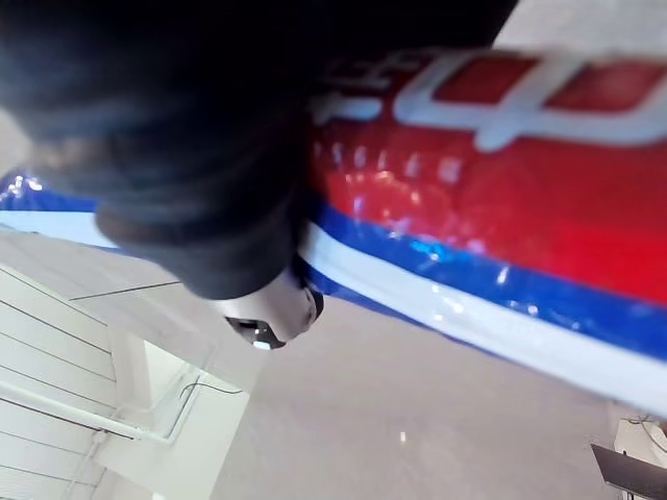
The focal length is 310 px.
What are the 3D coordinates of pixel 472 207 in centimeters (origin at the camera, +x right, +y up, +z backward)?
(2.6, 1.0, -5.5)

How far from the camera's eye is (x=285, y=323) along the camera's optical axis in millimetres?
93

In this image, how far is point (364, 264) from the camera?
7.0cm

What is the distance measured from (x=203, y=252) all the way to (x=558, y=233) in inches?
2.51

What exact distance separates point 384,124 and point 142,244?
5.5 cm

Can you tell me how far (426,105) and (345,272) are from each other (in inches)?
1.48

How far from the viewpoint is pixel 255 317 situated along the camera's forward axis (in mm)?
87

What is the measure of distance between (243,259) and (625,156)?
0.07 metres

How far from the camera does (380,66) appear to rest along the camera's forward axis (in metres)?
0.06

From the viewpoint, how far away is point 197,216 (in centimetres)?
6.1

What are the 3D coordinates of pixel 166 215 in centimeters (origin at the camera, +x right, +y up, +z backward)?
(-3.0, 0.9, -6.0)

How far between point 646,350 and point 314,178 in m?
0.06

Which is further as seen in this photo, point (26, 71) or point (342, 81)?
point (342, 81)

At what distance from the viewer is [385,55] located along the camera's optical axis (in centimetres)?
6.3

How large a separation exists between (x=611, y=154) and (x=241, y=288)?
0.07 metres

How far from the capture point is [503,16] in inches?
2.70

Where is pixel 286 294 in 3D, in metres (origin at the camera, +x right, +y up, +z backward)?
(-0.010, -0.009, -0.084)

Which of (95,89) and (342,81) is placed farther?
(342,81)

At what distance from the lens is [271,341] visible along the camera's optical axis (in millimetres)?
98

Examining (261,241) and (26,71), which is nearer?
(26,71)

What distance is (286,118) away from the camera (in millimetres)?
60
